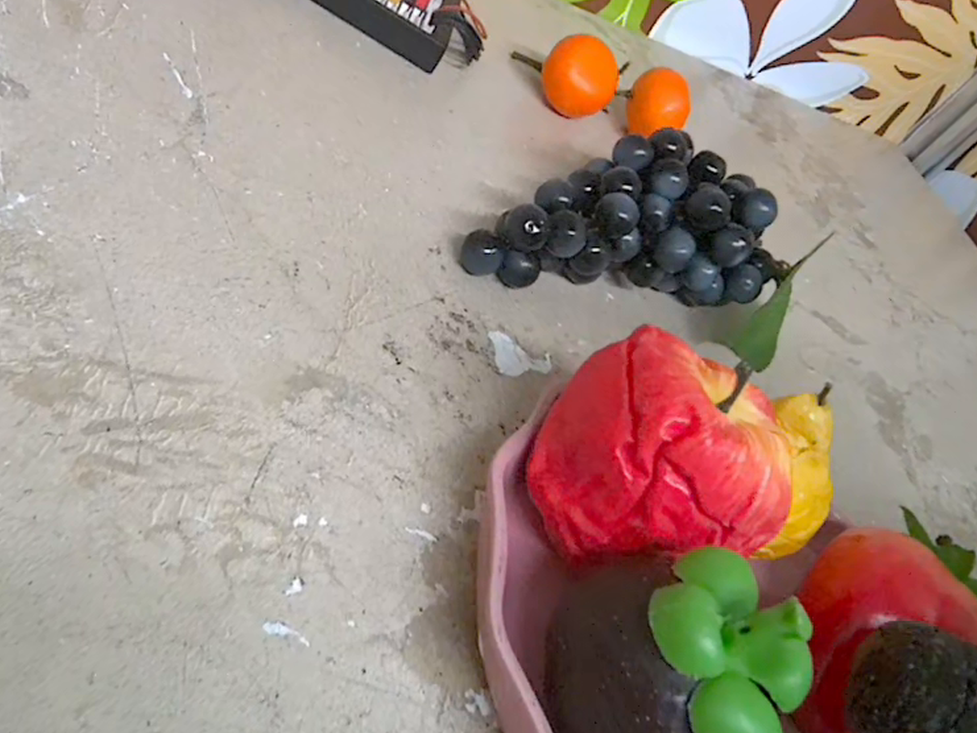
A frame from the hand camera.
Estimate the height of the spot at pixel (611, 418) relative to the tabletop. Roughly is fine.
Roughly 60 mm.
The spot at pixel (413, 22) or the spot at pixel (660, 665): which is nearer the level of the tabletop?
The spot at pixel (413, 22).
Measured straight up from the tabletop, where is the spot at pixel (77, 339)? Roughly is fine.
Roughly 0 mm.
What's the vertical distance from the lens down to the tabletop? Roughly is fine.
Roughly 213 mm.
